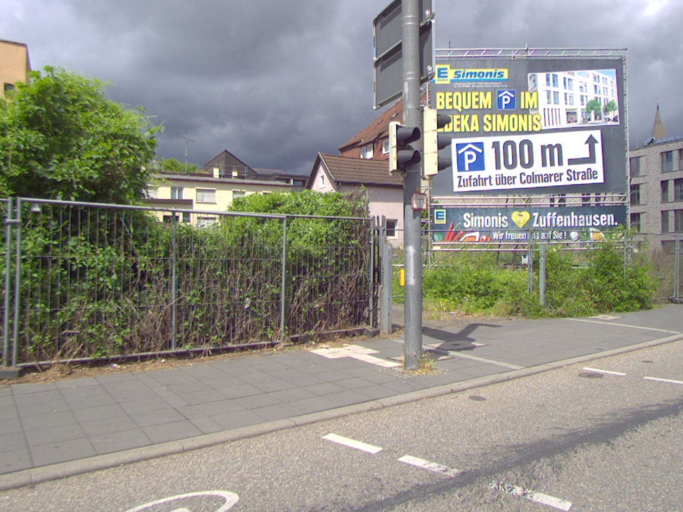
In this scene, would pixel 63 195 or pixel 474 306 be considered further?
pixel 474 306

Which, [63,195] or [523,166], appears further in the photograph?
[523,166]

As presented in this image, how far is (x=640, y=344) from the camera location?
8654mm

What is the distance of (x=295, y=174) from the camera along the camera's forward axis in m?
67.5

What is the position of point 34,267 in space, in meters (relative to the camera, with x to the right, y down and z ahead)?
(-3.69, 0.14, 6.36)

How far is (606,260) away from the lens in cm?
1333

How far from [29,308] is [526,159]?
14001mm

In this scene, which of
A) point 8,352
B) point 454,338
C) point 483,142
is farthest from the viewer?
point 483,142

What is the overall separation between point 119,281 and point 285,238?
261 centimetres

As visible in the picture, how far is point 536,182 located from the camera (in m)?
16.1

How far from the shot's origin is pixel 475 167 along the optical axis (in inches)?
635

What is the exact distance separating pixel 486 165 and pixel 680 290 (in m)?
6.79

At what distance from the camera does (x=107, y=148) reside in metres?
6.65

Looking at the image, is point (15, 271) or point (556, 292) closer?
point (15, 271)

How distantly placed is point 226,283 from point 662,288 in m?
14.0

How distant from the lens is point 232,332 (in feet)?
24.8

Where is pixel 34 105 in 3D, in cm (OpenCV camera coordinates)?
(-395, -187, 680)

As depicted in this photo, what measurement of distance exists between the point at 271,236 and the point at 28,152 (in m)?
3.39

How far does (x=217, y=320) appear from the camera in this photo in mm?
7389

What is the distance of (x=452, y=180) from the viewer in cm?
1613

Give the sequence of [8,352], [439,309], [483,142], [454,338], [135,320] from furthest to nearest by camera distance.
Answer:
[483,142] → [439,309] → [454,338] → [135,320] → [8,352]

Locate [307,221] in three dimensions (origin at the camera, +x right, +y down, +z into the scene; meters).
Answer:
(-0.58, -0.56, 9.10)

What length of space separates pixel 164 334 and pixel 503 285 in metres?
8.48
